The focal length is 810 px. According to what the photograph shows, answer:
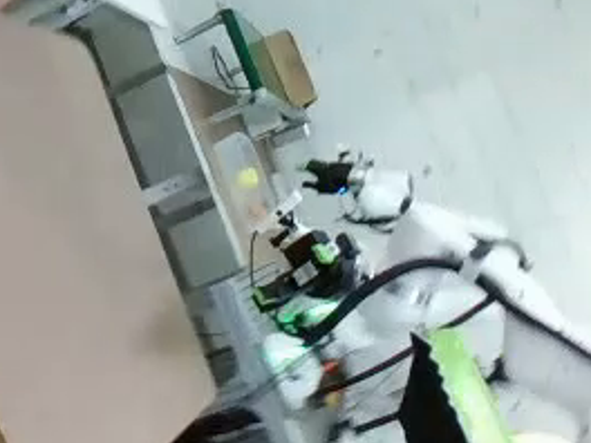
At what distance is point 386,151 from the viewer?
134.11 inches

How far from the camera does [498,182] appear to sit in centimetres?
330.6

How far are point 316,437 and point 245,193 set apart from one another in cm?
70.7

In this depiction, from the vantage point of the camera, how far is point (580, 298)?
3246 mm

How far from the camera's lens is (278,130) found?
2632 millimetres

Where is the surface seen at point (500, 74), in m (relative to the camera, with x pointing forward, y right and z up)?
(3.294, 0.868, 0.591)

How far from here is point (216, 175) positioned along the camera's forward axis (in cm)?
204.9

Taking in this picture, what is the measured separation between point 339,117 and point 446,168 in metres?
0.506

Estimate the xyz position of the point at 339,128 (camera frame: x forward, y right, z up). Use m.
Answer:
(3.443, 0.190, 0.390)

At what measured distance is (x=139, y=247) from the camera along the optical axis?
1.148m

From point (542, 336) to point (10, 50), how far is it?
0.766 meters

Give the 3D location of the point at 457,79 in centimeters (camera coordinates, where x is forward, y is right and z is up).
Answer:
(333.4, 69.1, 57.9)

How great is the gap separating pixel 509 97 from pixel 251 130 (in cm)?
137.6

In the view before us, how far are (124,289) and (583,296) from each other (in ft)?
8.623

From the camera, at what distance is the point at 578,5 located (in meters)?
3.212

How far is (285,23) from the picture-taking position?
348.3 cm

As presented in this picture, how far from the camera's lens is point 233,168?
7.061 ft

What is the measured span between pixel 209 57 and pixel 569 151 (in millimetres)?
1676
